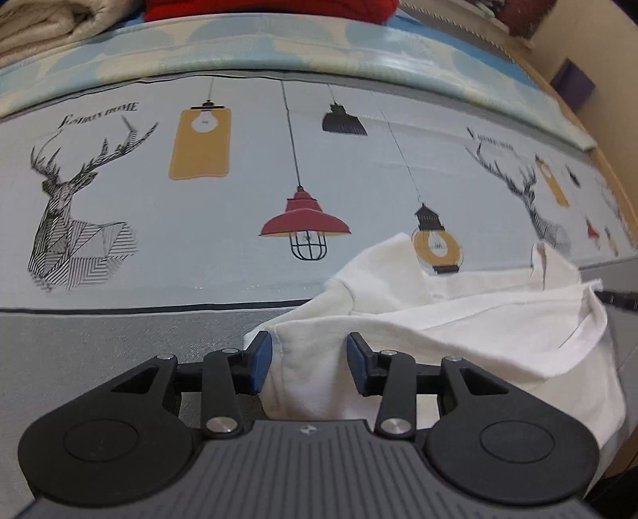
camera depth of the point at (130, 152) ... 24.9 centimeters
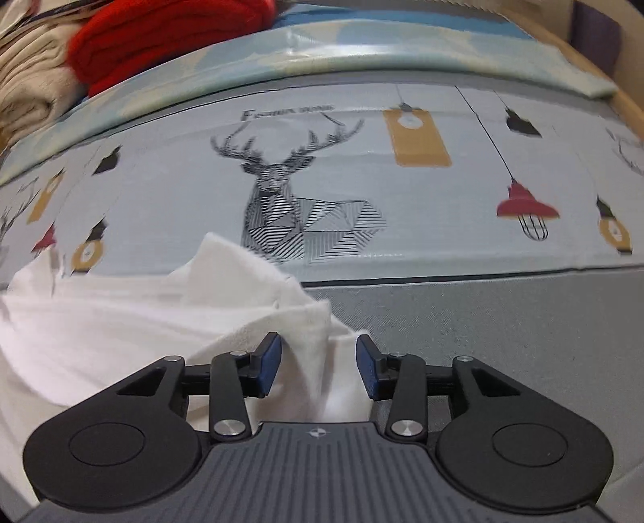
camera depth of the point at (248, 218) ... 28.3 centimeters
